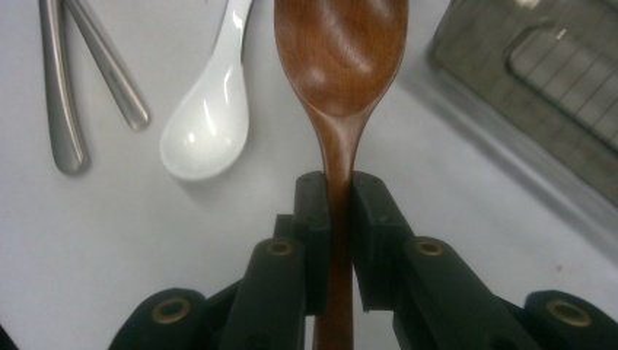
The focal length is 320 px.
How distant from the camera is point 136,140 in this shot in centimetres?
17.7

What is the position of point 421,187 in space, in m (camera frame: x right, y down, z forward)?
(0.058, 0.006, 0.163)

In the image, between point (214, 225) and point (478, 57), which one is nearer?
point (478, 57)

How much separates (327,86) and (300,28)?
0.02 metres

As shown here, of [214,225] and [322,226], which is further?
[214,225]

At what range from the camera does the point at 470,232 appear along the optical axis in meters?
0.16

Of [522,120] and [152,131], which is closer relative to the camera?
[522,120]

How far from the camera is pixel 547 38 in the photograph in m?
0.11

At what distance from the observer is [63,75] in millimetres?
181

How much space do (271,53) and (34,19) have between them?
0.494 ft

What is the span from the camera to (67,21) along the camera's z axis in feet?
0.62

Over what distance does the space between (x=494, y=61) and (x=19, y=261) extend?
0.26 meters

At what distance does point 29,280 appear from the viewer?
0.550 ft

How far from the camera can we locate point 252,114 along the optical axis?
6.91 inches

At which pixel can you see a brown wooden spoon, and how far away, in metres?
(340, 59), 0.080 metres

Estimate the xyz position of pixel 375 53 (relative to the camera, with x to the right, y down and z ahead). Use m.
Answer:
(0.017, -0.031, 0.081)

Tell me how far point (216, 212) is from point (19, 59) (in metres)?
0.16

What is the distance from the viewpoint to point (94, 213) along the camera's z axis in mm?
172
